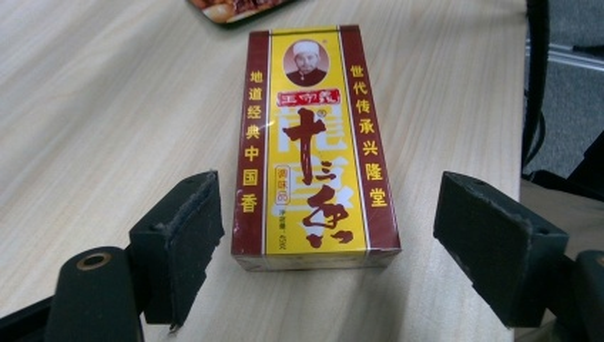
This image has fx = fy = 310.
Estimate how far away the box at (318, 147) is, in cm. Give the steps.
Actual size ≈ 5.7 cm
Endpoints: (239, 150), (380, 145)
Size in pixels = √((380 − 239)² + (150 − 145)²) = 141 px
Distance = focal length × actual size / size in pixels = 310 × 5.7 / 141 = 12.5 cm
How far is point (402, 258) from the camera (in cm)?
12.7
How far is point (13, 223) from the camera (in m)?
0.141
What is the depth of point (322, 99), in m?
0.138
